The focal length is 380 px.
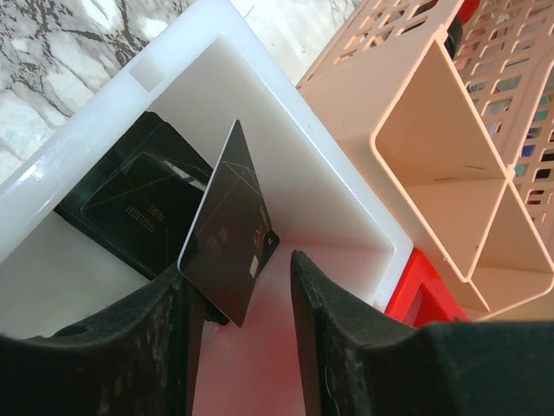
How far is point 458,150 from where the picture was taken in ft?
0.612

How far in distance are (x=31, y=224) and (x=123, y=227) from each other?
0.076 meters

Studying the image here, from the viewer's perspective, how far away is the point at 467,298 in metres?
0.226

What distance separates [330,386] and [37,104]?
148mm

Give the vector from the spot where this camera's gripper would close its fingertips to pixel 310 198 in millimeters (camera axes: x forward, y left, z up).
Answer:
(1, -25, 24)

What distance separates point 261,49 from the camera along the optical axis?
0.111 m

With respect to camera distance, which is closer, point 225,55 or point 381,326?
point 381,326

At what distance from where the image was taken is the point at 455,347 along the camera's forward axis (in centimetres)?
3.3

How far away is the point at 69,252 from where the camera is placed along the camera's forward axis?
146 millimetres

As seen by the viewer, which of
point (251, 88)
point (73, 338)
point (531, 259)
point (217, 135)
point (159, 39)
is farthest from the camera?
point (531, 259)

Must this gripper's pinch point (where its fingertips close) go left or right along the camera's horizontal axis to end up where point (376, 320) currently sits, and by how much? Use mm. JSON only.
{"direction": "right", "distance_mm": 33}

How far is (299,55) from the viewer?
22.5 cm

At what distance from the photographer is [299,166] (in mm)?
136

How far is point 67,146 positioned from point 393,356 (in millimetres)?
76

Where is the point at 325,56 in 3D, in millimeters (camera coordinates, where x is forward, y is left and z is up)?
(228, -29, 91)

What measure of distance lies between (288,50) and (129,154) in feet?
0.387

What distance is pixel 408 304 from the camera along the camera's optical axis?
0.150 metres

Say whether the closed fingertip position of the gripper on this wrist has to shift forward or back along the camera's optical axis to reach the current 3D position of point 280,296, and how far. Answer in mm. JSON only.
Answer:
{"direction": "forward", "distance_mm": 26}

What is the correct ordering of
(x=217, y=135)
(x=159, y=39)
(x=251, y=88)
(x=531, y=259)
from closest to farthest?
1. (x=159, y=39)
2. (x=251, y=88)
3. (x=217, y=135)
4. (x=531, y=259)

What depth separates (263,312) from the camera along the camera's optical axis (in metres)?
0.174

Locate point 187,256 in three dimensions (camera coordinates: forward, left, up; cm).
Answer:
(10.1, 2.4, -1.3)

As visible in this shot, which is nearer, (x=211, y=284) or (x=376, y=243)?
(x=211, y=284)

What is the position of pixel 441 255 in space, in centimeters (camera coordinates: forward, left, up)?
(15.3, -6.6, -1.9)

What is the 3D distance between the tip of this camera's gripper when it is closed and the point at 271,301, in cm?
3.8

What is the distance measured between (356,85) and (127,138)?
0.326 ft

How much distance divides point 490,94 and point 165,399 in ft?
0.817

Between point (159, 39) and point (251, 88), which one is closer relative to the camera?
point (159, 39)
